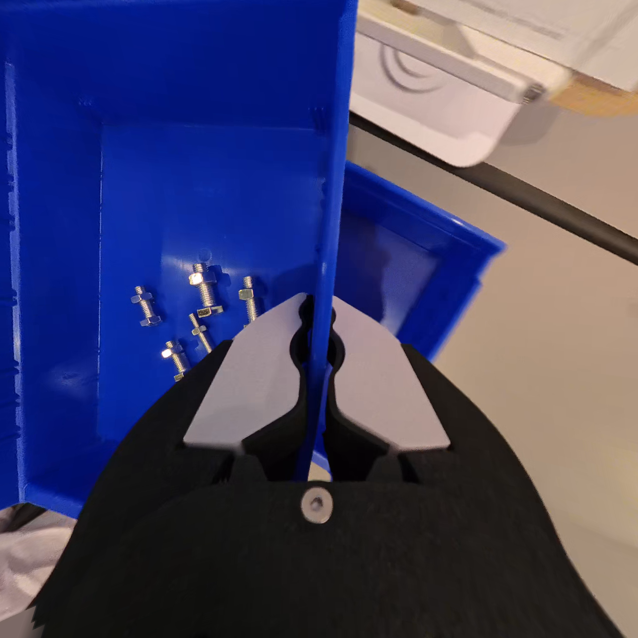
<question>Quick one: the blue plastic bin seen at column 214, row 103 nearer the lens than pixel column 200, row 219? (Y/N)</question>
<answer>Y.</answer>
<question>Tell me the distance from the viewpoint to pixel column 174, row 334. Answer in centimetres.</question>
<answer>About 21.1 centimetres.</answer>
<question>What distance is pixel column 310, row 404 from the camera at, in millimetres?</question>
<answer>About 104 millimetres.</answer>
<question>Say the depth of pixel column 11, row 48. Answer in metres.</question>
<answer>About 0.141 metres.</answer>
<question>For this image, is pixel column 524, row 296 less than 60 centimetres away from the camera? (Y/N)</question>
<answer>Y.</answer>
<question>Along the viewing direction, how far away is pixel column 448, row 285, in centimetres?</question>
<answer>About 26.4 centimetres.</answer>
